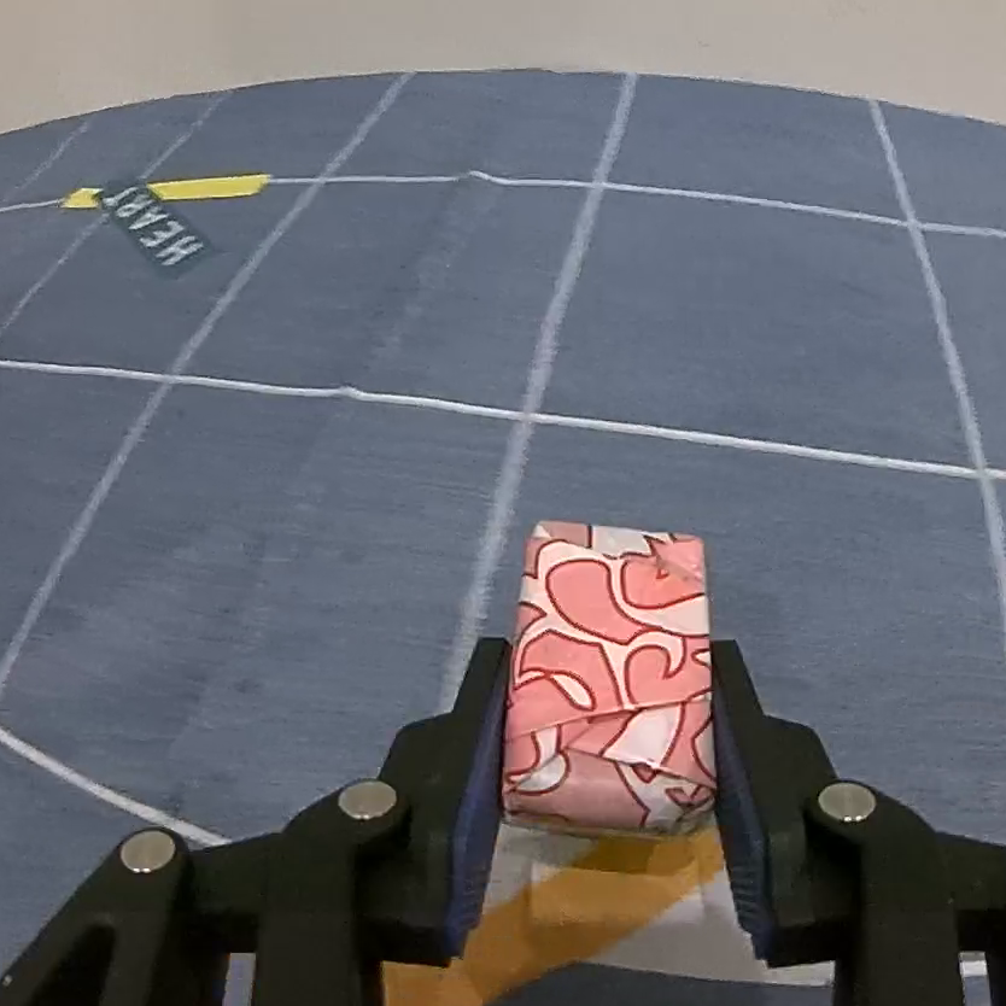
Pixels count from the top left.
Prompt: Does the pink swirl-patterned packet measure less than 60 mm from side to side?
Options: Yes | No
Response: Yes

